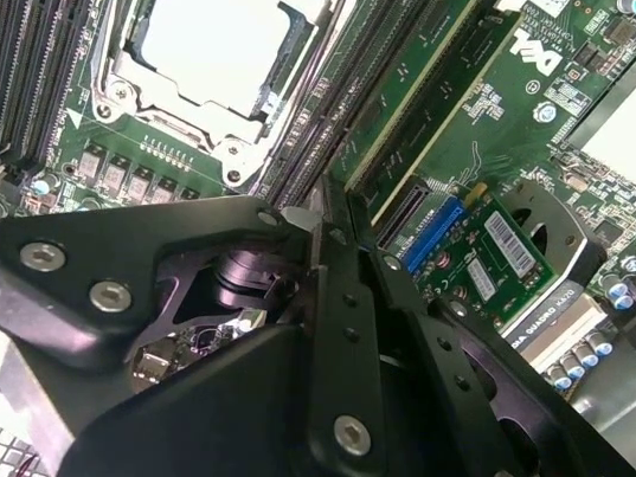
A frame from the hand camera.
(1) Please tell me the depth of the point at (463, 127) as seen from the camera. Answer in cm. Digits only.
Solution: 18.4
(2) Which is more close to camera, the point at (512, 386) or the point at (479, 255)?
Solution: point at (512, 386)
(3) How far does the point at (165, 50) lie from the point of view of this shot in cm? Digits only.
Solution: 16.1
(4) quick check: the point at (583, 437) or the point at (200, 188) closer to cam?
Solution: point at (583, 437)
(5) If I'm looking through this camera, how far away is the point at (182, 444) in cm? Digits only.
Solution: 6.0
